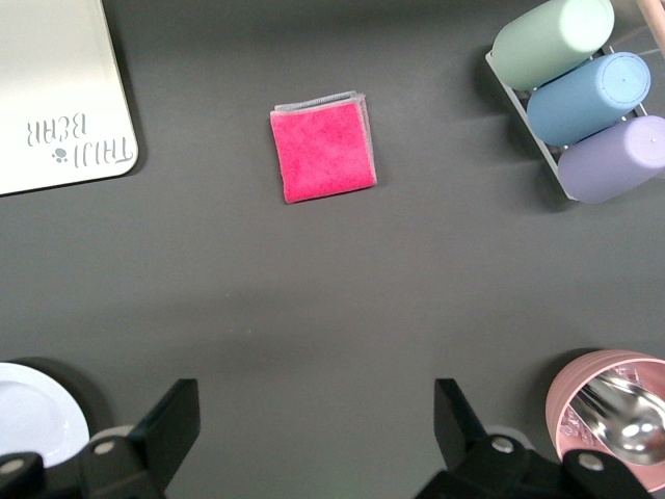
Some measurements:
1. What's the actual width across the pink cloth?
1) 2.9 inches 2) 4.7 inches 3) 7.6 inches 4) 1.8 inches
2
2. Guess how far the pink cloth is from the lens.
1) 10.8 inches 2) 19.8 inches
2
